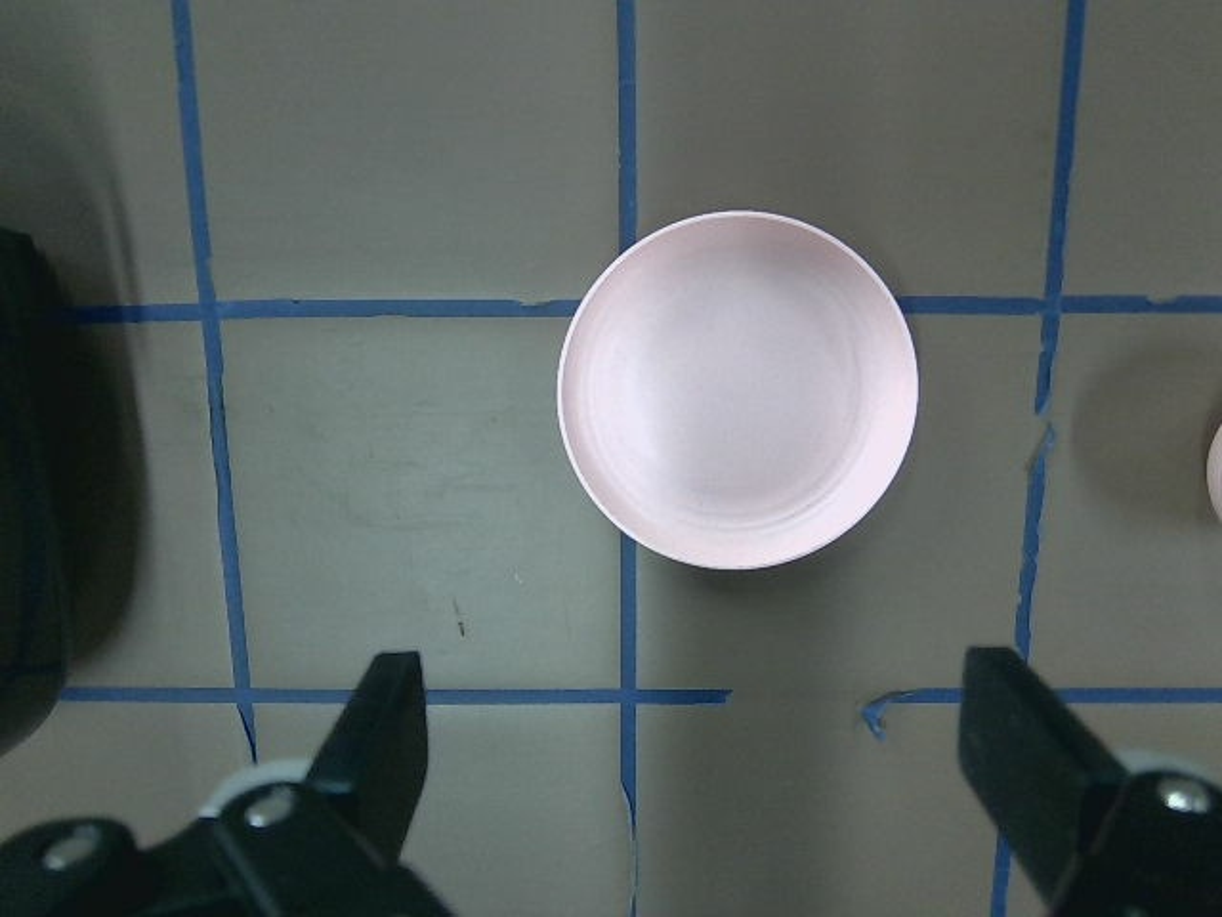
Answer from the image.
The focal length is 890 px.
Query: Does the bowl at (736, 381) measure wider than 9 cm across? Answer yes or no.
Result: yes
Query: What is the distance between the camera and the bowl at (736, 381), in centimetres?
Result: 51 cm
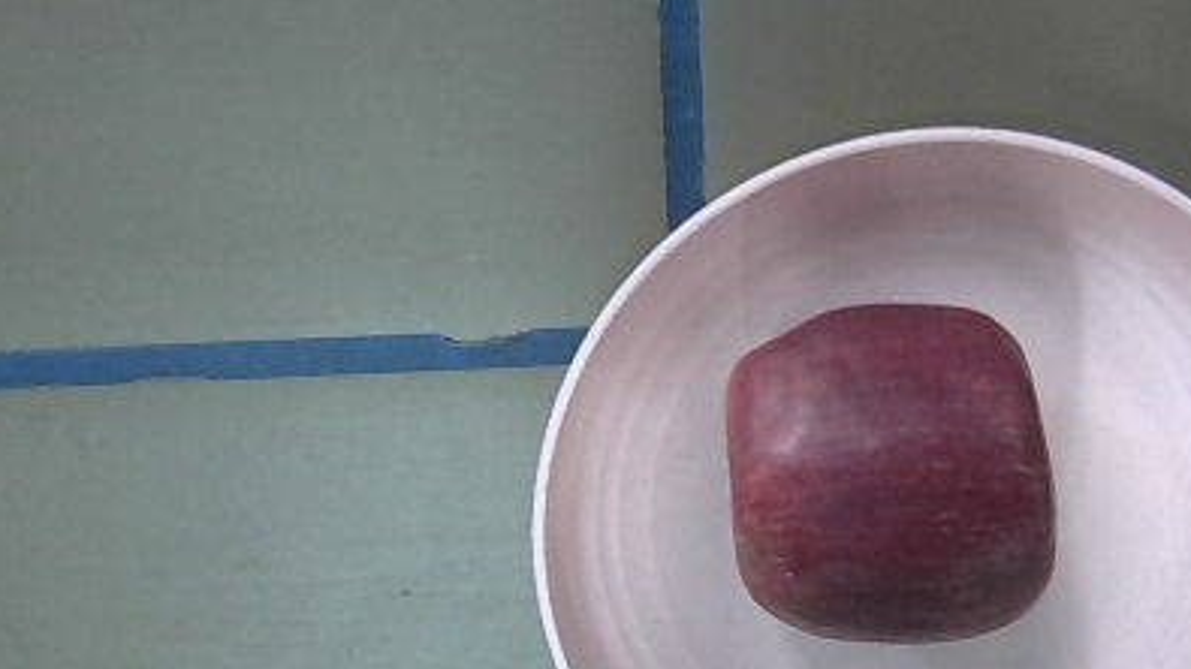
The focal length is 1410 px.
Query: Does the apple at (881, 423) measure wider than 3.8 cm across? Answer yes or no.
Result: yes
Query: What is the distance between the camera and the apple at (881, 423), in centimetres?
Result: 28 cm
